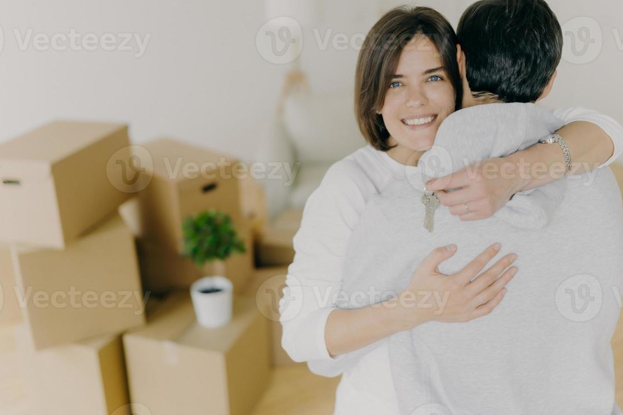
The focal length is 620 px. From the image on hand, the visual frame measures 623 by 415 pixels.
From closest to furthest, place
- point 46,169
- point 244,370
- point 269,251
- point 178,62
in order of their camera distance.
point 46,169 < point 244,370 < point 269,251 < point 178,62

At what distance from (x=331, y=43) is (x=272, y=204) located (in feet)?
6.43

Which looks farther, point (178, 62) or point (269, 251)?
point (178, 62)

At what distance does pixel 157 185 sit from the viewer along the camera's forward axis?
7.17 ft

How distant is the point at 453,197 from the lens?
31.6 inches

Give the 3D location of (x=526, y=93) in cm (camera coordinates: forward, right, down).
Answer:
(89, 31, -17)

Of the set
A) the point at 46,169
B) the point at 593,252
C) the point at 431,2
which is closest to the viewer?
the point at 593,252

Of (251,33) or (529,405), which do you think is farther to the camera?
(251,33)

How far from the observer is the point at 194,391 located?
204cm

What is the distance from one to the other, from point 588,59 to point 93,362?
3.52 m

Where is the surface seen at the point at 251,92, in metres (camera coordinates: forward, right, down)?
(4.24, -0.41, -0.79)

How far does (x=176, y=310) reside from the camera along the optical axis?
223 centimetres

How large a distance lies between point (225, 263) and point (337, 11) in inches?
105

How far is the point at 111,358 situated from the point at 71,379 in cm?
15

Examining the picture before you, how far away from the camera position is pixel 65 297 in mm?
1945

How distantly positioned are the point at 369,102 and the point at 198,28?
3.06 meters

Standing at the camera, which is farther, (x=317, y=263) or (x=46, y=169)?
(x=46, y=169)

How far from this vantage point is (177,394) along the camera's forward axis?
206 centimetres

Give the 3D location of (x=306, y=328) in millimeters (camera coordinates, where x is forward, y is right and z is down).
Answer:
(1020, -9, 196)

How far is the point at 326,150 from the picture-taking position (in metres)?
3.20

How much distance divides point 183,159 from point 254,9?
6.80 ft

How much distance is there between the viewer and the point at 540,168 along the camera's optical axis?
2.94ft

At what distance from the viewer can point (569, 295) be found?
0.88 m
